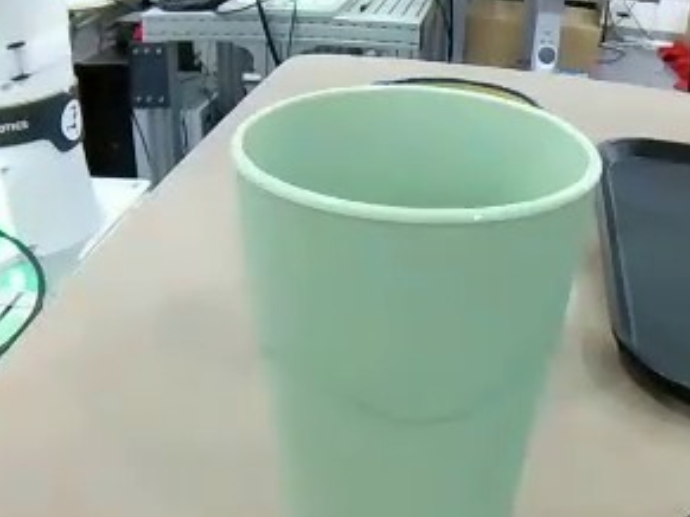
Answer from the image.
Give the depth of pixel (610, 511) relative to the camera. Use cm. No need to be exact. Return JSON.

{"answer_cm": 31}

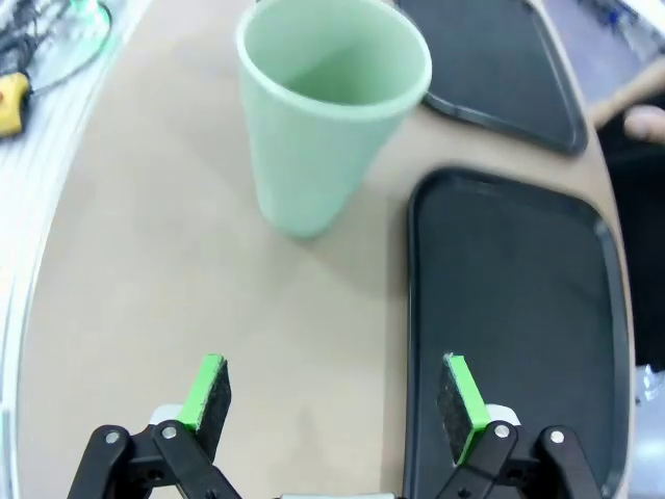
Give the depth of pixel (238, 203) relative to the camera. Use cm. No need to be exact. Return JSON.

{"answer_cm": 29}

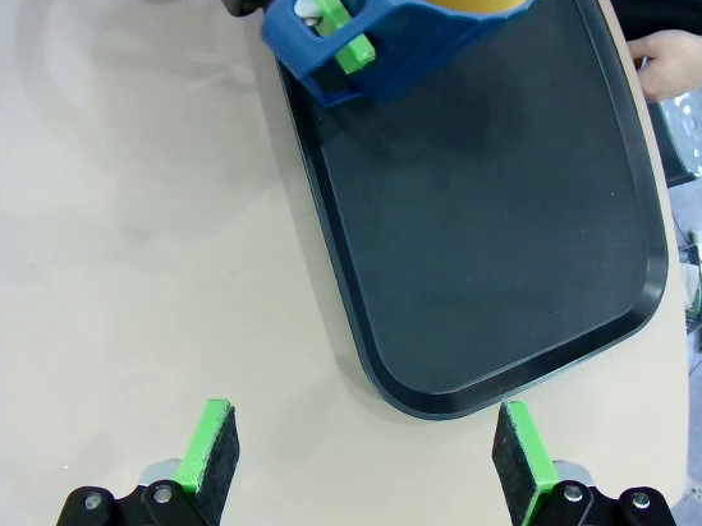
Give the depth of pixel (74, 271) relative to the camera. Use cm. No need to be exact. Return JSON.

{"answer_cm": 24}

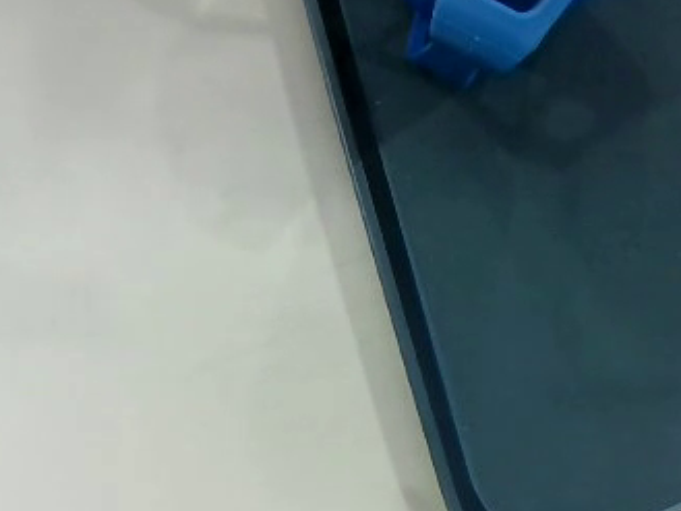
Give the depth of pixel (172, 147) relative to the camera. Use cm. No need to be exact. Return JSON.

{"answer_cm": 27}

